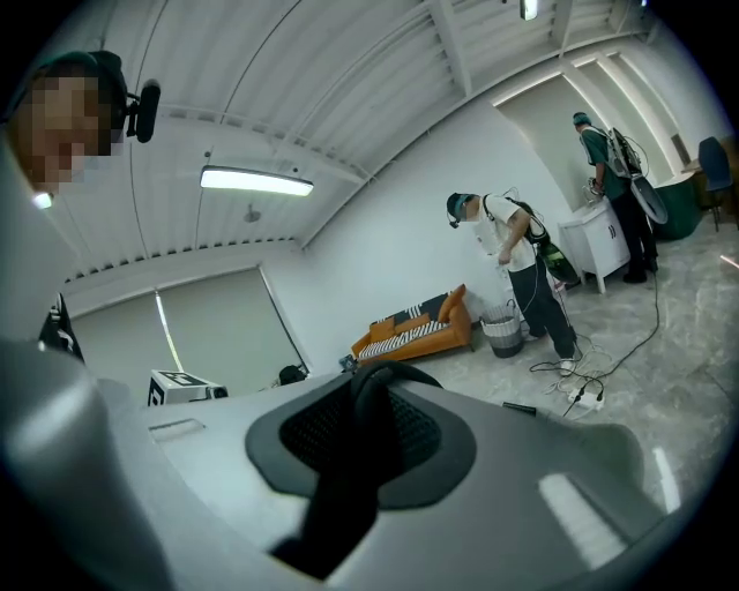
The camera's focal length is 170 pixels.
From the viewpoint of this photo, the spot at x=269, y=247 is 10.1 ft away.
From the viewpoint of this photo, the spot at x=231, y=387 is 6.5 ft away.
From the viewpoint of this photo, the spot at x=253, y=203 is 6.5 ft away.
